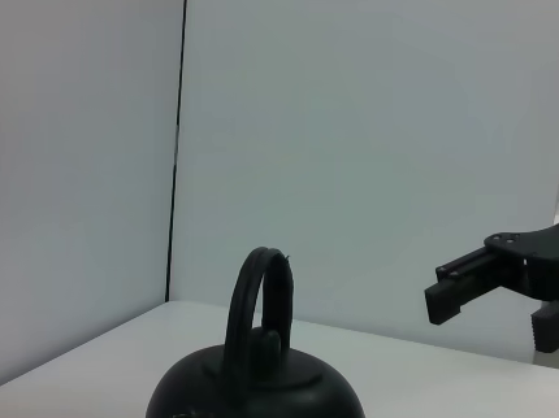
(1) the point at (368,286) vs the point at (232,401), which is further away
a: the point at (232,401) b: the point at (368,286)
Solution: b
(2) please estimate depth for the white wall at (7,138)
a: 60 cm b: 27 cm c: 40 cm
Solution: a
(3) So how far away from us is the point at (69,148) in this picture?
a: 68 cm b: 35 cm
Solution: a
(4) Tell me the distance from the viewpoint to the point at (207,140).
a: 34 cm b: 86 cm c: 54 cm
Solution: b
